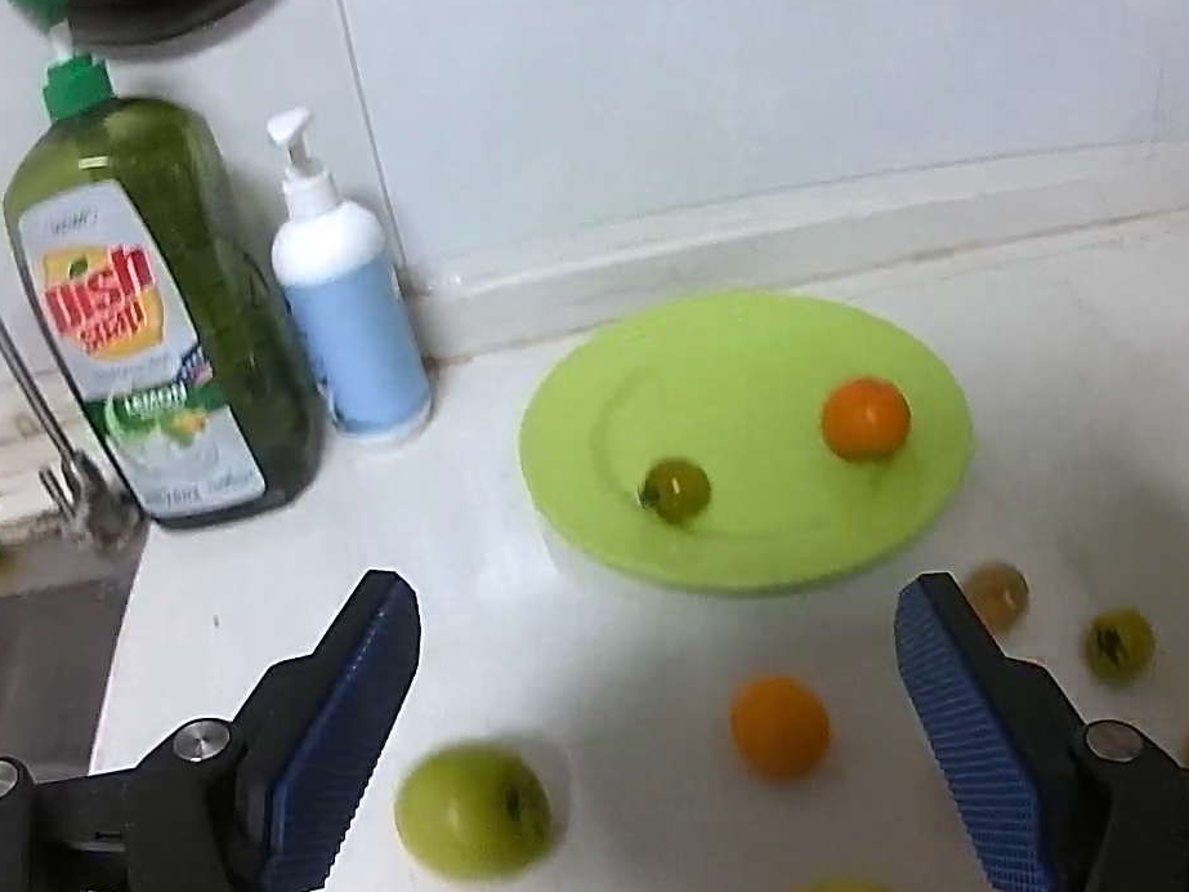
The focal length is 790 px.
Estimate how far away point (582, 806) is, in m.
0.25
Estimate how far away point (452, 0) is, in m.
0.39
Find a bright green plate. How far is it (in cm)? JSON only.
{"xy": [727, 382], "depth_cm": 43.4}
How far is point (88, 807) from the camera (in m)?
0.06
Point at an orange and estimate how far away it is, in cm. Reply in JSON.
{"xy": [777, 719], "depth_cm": 24.3}
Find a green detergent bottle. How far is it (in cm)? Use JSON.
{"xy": [168, 330], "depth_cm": 31.3}
